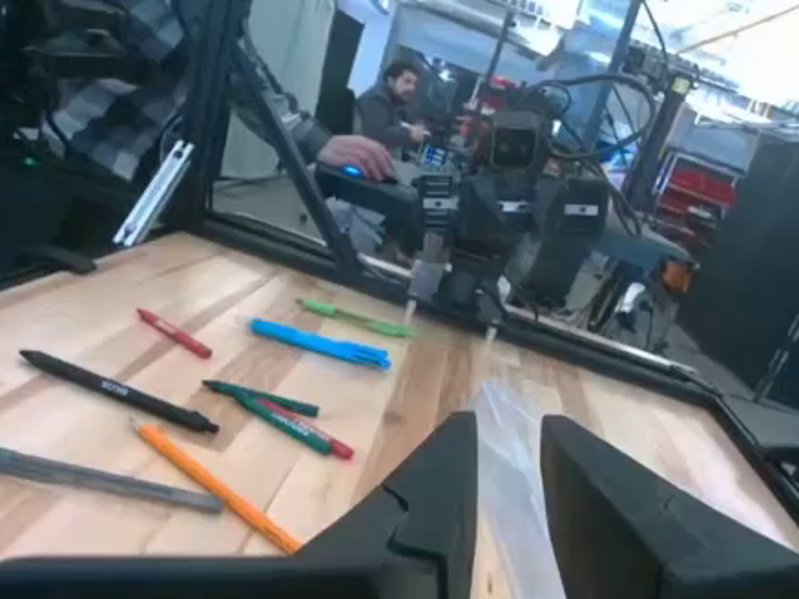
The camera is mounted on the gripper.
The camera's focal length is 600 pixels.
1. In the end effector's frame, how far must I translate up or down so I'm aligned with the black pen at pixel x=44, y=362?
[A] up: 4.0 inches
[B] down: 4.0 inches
[B]
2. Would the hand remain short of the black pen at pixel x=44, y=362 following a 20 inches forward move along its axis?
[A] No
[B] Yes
[A]
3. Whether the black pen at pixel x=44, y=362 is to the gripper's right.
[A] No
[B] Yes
[A]
